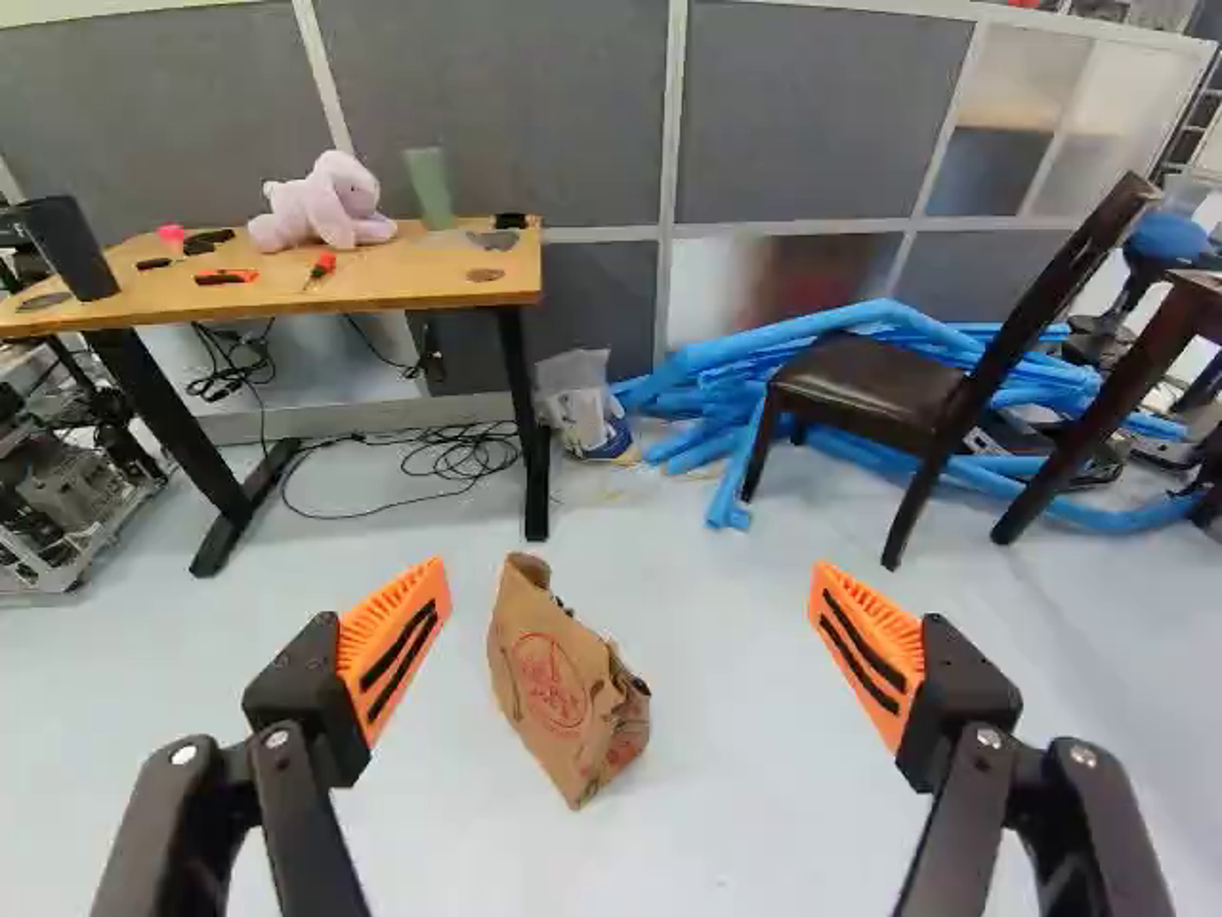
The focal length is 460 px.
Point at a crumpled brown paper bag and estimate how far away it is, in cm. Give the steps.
Pixel: (550, 679)
Edges: (495, 604), (625, 767)
Span in pixels = sqrt((625 - 495)^2 + (767 - 604)^2) = 208 px
Actual span: about 38.5 cm
Depth = focal length * actual span / span in pixels = 460 * 38.5 / 208 = 85.1 cm
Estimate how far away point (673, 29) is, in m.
1.078
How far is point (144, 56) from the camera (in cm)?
93.7
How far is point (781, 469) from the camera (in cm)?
155.7
